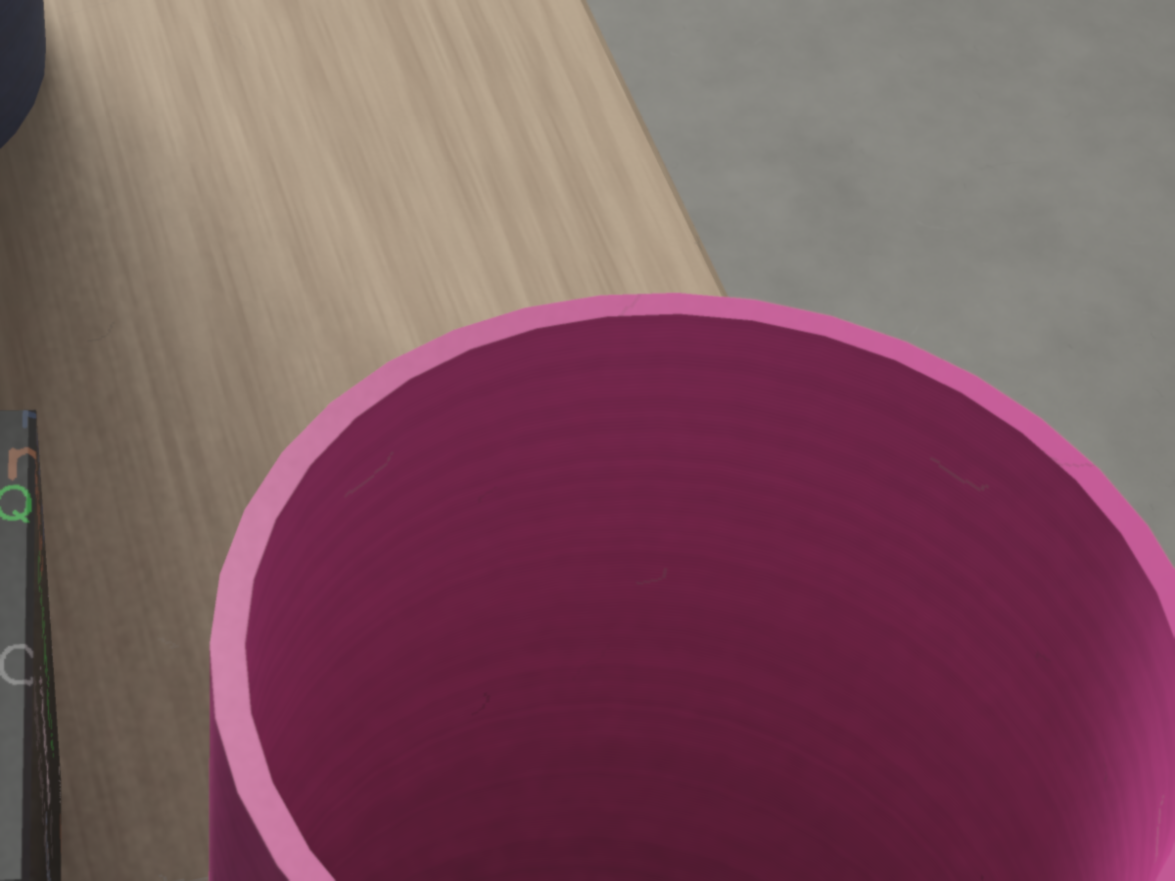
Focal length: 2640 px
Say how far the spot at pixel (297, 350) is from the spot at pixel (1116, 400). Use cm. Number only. 111.8
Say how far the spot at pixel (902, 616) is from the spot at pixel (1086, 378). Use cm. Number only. 122.2
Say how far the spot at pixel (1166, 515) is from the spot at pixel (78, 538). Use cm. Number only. 110.9
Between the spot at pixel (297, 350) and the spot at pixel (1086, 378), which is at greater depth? spot at pixel (1086, 378)
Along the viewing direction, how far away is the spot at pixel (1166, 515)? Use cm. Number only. 141.7
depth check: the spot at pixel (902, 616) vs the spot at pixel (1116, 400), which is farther spot at pixel (1116, 400)
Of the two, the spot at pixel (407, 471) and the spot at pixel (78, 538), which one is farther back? spot at pixel (78, 538)
